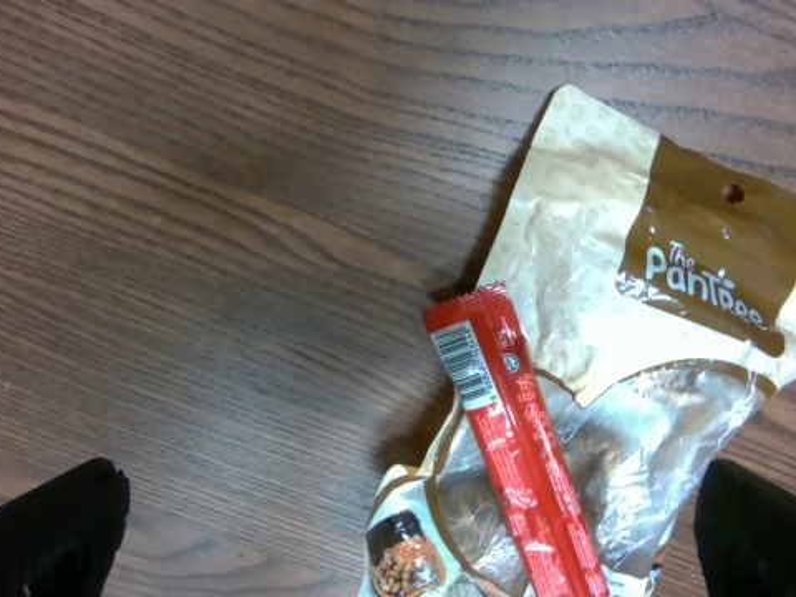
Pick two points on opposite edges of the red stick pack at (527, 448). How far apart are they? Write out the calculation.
Real size: about 2.7 cm
Opposite edges: (488, 465), (555, 437)
Size in the image = sqrt((555 - 488)^2 + (465 - 437)^2) = 73 px
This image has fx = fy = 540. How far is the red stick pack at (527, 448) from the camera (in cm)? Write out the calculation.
Distance from the camera = focal length * real size / size in the image = 540 * 2.7 / 73 = 20.0 cm
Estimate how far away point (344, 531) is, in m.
0.252
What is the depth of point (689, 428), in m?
0.206
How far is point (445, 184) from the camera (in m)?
0.206
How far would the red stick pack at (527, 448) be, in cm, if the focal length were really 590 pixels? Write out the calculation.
Distance from the camera = focal length * real size / size in the image = 590 * 2.7 / 73 = 21.8 cm
